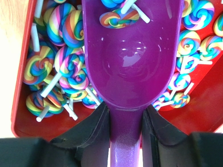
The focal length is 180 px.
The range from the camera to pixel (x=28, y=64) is 14.0 cm.
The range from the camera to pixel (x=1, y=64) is 17.3 cm.
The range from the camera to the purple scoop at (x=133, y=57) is 11.2 cm.
